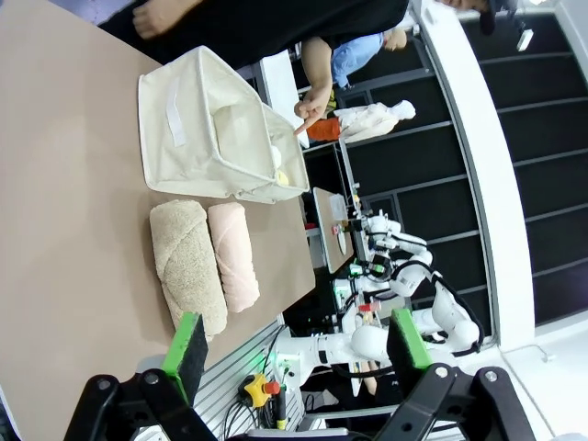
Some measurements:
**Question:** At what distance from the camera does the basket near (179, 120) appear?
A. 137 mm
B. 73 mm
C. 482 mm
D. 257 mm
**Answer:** C

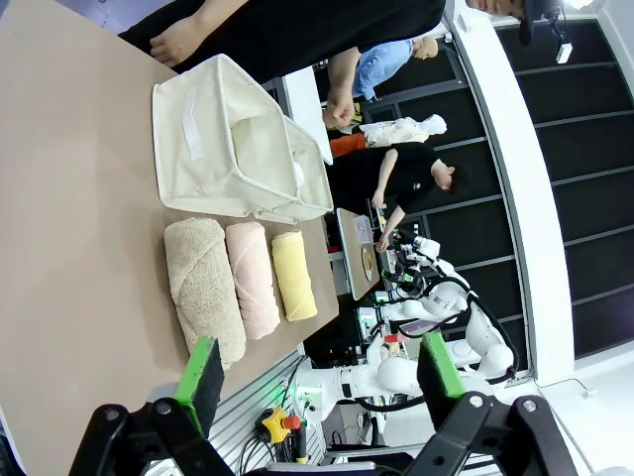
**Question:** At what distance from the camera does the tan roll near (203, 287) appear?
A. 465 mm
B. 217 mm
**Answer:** A

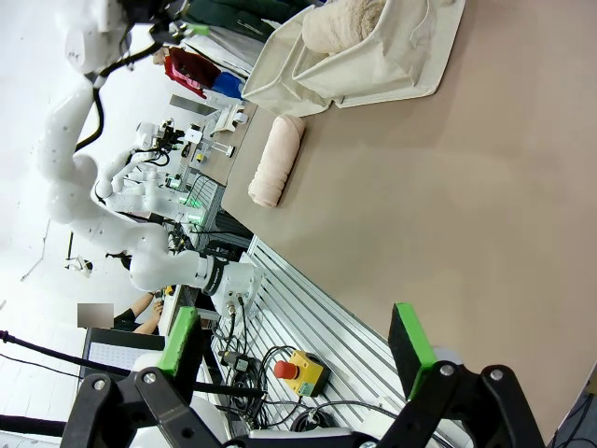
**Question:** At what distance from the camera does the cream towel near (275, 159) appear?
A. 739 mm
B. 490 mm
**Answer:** A

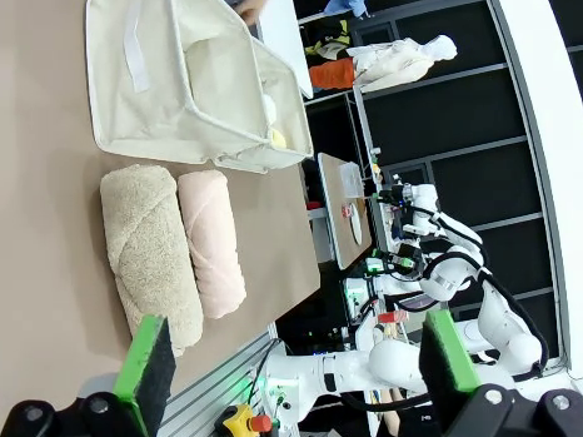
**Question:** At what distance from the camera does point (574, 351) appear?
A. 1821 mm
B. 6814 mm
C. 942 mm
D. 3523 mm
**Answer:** D

